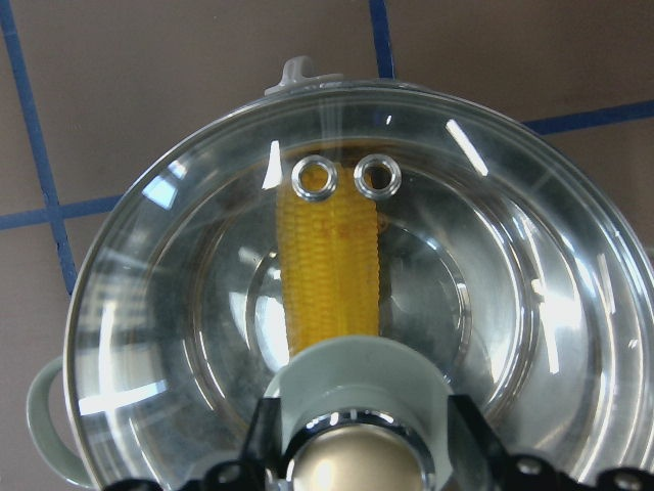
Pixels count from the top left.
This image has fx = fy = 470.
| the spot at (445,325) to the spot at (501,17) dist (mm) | 190 |
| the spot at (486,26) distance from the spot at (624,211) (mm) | 146 |
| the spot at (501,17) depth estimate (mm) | 287 |
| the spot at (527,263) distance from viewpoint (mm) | 235 |
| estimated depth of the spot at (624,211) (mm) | 301 |
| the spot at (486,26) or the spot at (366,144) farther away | spot at (486,26) |
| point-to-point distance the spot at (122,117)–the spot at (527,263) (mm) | 266 |
